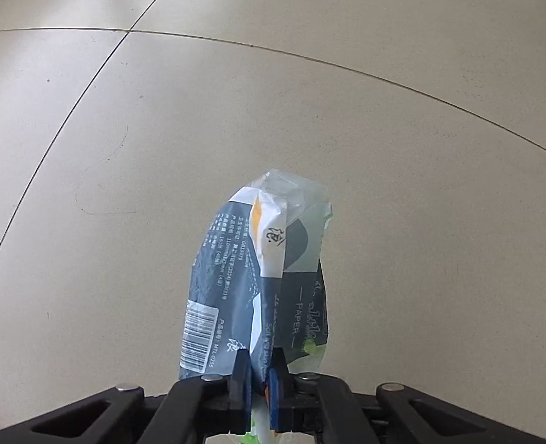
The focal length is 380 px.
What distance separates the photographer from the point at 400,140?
32.5 centimetres

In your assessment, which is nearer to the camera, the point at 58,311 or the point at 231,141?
the point at 58,311

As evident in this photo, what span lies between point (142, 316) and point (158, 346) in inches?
1.03

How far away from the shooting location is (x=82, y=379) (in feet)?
0.820

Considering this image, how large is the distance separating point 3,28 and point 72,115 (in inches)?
10.58

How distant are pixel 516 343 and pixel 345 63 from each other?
0.993ft

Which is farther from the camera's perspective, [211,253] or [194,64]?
[194,64]

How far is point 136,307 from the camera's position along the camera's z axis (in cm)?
27.1

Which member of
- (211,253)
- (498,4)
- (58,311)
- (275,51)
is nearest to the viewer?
(211,253)

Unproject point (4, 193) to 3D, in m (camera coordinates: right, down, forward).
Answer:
(-0.260, -0.035, 0.306)

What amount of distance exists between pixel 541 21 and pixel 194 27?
0.503 meters

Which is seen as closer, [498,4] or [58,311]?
[58,311]

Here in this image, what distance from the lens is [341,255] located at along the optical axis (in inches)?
11.28

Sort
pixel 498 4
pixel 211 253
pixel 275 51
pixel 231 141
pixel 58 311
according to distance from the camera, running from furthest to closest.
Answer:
pixel 498 4, pixel 275 51, pixel 231 141, pixel 58 311, pixel 211 253

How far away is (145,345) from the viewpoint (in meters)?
0.261

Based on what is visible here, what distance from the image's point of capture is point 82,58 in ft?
1.194

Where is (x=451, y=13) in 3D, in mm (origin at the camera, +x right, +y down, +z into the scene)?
(227, -273, 399)

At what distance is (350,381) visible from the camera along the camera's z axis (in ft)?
0.832

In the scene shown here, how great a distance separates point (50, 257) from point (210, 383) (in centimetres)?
25.5

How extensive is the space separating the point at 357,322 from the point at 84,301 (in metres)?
0.211

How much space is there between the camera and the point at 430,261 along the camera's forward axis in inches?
11.25

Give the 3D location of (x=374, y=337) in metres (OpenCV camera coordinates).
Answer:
(0.075, 0.083, 0.265)

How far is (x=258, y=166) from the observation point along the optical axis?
313 millimetres
